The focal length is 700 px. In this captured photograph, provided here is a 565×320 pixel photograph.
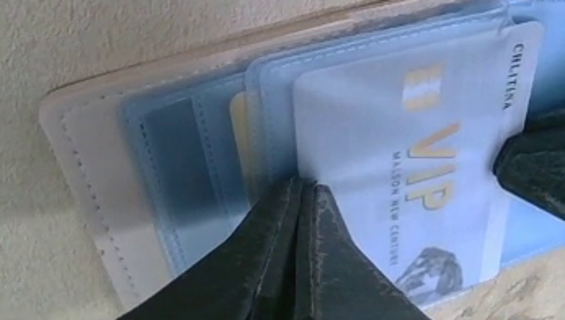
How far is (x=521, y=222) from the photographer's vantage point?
19.3cm

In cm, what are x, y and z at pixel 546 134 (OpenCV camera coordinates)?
(6.0, -0.6, 15.7)

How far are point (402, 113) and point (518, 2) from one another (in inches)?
1.31

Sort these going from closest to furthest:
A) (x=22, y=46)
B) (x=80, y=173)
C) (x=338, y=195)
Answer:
1. (x=22, y=46)
2. (x=80, y=173)
3. (x=338, y=195)

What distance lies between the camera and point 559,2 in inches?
5.53

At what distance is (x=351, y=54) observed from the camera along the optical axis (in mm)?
134

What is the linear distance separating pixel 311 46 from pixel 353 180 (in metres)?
0.037

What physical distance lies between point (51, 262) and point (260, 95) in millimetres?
58

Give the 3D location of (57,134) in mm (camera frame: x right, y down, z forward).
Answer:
(-40, -5, 130)

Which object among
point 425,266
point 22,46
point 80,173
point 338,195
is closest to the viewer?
point 22,46

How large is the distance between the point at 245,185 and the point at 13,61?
5.5 cm

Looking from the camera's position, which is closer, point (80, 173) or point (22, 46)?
point (22, 46)

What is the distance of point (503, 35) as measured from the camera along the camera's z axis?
14.1cm

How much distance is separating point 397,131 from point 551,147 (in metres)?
0.036

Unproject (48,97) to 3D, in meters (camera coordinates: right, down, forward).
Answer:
(-0.040, -0.011, 0.124)

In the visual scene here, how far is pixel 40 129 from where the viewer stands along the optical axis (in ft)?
0.423

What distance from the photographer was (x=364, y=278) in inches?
3.63

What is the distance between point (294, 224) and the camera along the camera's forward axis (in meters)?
0.118

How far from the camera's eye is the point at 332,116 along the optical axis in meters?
0.143

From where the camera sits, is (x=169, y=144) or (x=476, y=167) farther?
(x=476, y=167)

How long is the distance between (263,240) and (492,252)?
0.106 m

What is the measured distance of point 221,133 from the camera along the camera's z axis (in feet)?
0.459

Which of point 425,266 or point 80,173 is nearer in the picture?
point 80,173
